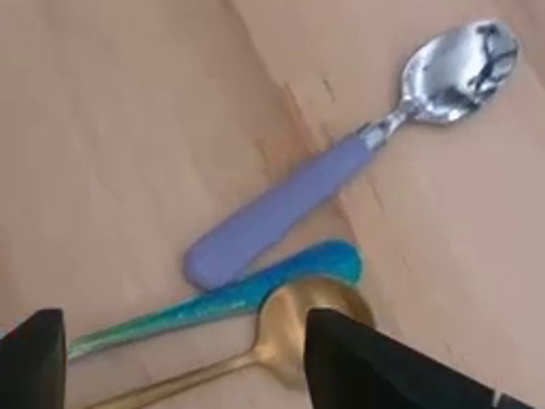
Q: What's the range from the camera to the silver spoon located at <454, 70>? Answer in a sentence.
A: The silver spoon located at <454, 70> sits about 0.289 meters away.
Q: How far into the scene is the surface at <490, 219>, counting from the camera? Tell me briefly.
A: Looks like 0.292 meters.
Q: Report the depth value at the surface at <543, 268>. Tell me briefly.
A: Approximately 0.292 meters.
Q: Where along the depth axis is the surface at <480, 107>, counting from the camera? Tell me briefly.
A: 0.296 meters, roughly.
